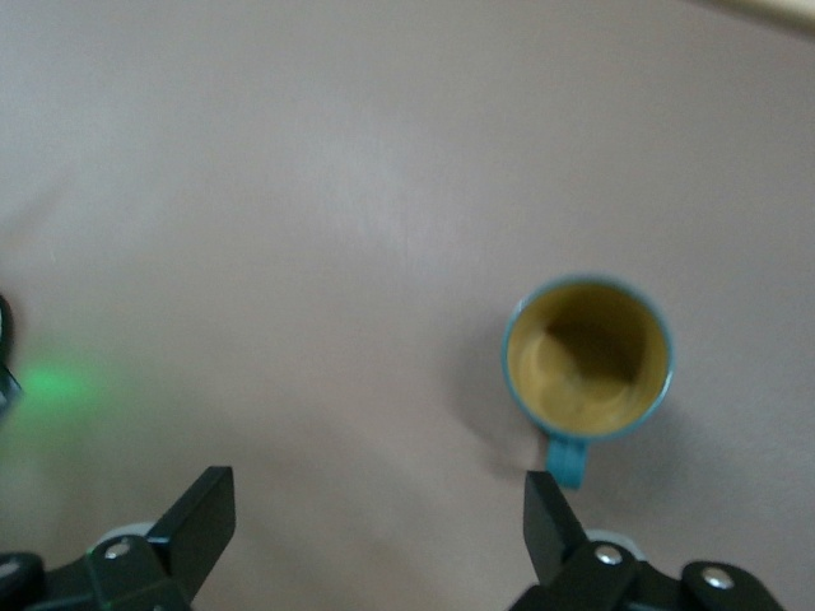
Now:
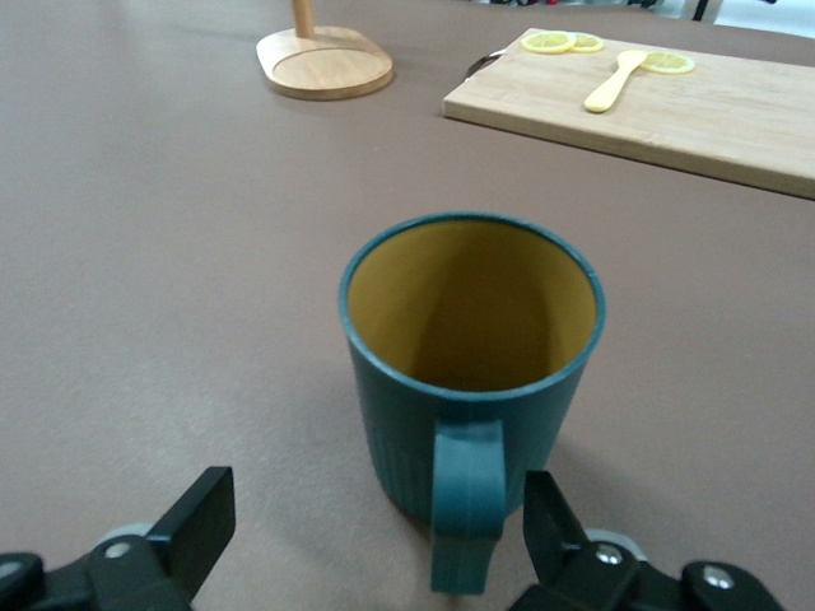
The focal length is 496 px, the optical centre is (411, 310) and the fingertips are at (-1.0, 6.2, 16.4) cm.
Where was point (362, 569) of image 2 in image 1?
[505, 445]
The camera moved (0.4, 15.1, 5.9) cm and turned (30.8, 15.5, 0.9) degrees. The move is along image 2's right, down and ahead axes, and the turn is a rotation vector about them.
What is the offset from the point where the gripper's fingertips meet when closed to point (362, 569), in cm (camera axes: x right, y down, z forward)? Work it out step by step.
Match in image 1: (505, 445)
Lens distortion: small
Corrected for the turn = (505, 445) rotated by (-30.8, -15.5, -0.9) degrees = (381, 817)
Disparity in y = 817 - 569 = 248 px
Pixels from centre = 817 - 310 = 507 px
Depth = (focal length * move down - pixels from centre * move ahead) / disparity = (496 * 15.1 - 507 * 5.9) / 248 = (7489.6 - 2991.3) / 248 = 4498.3 / 248 = 18.1 cm
Right of the camera = (x - centre x) * depth / focal length = (362 - 411) * 18.1 / 496 = -1.8 cm
Down from the camera = (y - centre y) * depth / focal length = (569 - 310) * 18.1 / 496 = 9.5 cm
Offset = (right, down, depth) - fingertips = (-1.8, 9.5, 18.1) - (-1.0, 6.2, 16.4) = (-0.8, 3.3, 1.7) cm
Between the fingers? no
